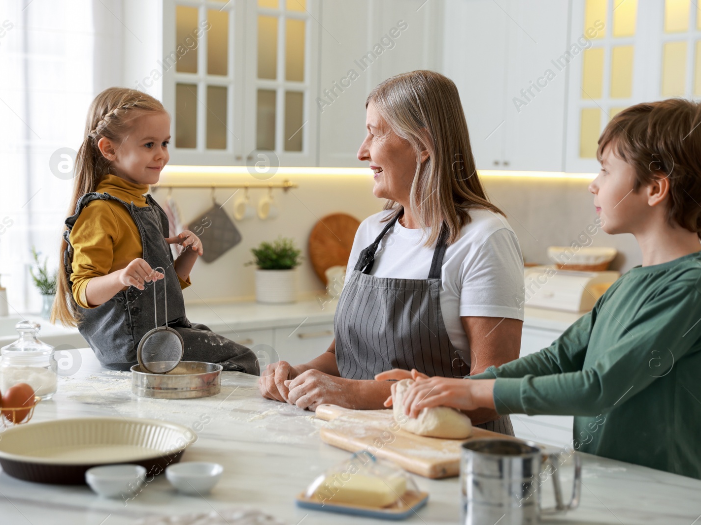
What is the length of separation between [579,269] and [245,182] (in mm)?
1477

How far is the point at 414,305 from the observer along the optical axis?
1534 millimetres

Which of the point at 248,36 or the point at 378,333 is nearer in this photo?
the point at 378,333

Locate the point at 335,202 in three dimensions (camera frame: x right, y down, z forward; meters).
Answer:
(-0.07, -0.28, 3.70)

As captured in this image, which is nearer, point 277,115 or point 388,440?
point 388,440

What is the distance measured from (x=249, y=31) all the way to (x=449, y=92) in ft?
5.46

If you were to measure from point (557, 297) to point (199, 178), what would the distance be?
154 cm

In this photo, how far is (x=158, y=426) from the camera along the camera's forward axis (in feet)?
3.69

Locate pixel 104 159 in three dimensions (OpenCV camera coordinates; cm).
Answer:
(-57, -24, 184)

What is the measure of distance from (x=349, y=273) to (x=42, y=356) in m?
0.69

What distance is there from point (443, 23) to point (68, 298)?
242 centimetres

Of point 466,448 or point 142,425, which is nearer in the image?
point 466,448

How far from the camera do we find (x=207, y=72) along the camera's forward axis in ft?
9.66

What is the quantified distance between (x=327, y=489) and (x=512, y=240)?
77 centimetres

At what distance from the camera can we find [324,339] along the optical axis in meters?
3.20

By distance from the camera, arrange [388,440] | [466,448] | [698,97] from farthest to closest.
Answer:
1. [698,97]
2. [388,440]
3. [466,448]

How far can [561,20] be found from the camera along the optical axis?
3.12m

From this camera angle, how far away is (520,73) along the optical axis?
3.25 meters

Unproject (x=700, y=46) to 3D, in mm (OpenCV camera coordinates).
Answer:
(1227, -758, 2731)

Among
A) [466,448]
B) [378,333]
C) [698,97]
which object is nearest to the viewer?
[466,448]

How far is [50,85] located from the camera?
116 inches

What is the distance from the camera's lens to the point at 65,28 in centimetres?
296

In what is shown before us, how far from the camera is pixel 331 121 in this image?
3.31 metres
